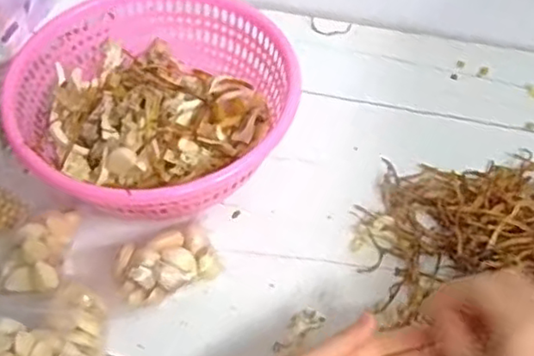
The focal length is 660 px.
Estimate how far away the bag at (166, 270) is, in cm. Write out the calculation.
Endpoints: (114, 285), (215, 249)
True span ≈ 9.0 cm
Apparent span = √((215 − 114)² + (285 − 249)²) = 107 px
Distance = focal length × true span ÷ apparent span = 660 × 9.0 ÷ 107 = 55.5 cm
